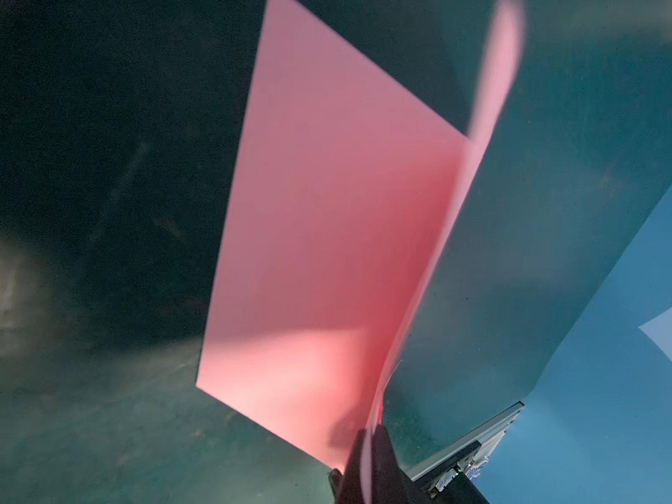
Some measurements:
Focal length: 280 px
you're the gripper. is the sheet @ 321,219 less than 20 cm from your fingertips?

yes

